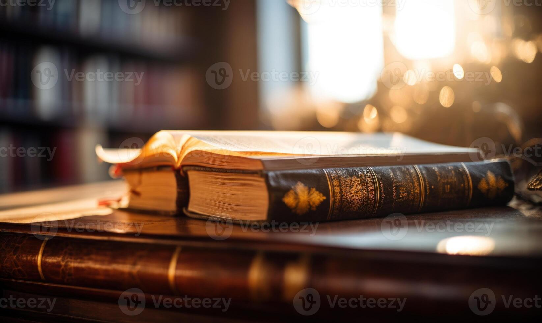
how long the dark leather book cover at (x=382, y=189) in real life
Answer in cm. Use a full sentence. From one end to the other, the dark leather book cover at (x=382, y=189) is roughly 22.8cm.
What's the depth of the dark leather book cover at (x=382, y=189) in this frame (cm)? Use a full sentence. The distance between the lens and the dark leather book cover at (x=382, y=189) is 40.3cm.
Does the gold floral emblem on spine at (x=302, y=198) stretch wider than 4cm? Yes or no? No
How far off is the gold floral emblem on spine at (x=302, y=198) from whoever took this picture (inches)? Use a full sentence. The estimated depth of the gold floral emblem on spine at (x=302, y=198) from the camera is 14.5in.
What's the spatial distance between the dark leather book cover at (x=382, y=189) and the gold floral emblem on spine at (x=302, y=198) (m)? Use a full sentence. The dark leather book cover at (x=382, y=189) and the gold floral emblem on spine at (x=302, y=198) sit about 0.066m from each other.
